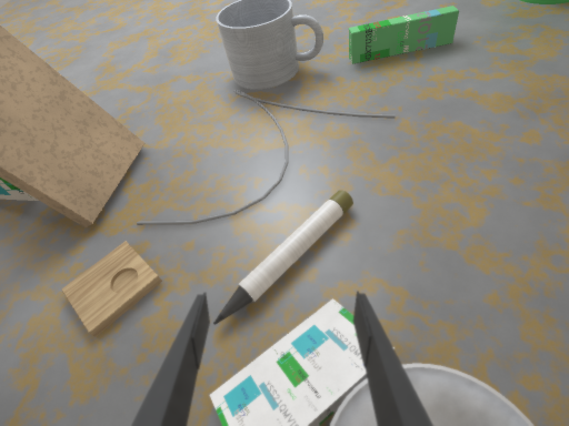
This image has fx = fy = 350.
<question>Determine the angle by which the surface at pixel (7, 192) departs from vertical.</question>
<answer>about 0 deg</answer>
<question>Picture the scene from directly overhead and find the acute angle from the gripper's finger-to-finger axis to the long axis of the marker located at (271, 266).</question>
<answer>about 45 deg</answer>
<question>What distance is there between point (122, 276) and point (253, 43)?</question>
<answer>about 29.1 centimetres</answer>
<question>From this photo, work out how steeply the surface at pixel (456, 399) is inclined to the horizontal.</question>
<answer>about 44 deg</answer>
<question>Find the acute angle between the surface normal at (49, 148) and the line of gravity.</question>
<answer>about 60 deg</answer>
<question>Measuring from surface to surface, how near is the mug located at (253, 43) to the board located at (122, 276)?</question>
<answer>about 25.4 centimetres</answer>
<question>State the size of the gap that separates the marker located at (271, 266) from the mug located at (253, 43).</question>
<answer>about 21.1 centimetres</answer>
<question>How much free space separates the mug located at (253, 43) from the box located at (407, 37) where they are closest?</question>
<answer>about 3.4 centimetres</answer>
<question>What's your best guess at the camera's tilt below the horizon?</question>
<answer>about 50 deg</answer>
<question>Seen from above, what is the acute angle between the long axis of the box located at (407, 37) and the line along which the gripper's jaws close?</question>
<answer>about 7 deg</answer>
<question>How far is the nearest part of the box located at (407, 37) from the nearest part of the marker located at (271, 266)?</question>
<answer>about 23.3 centimetres</answer>
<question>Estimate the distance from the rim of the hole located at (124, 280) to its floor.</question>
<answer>about 0.4 centimetres</answer>
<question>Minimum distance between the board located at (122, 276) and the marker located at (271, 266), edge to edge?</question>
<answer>about 6.6 centimetres</answer>
